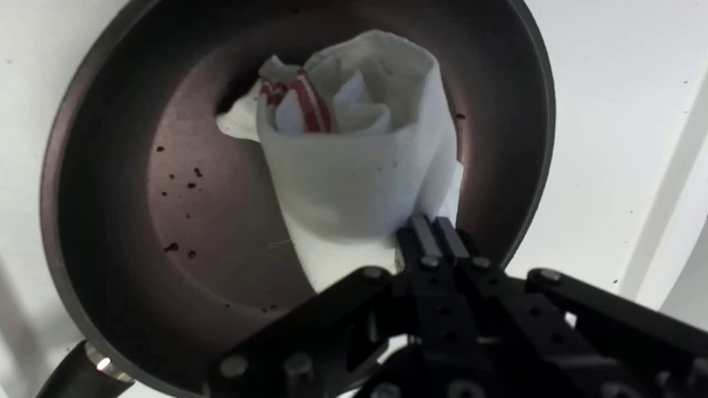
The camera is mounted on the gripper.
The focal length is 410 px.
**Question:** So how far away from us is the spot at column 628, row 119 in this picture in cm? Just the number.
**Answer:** 40.3

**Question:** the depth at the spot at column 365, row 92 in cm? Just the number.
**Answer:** 17.0

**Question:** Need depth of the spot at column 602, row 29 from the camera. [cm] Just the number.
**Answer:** 33.9

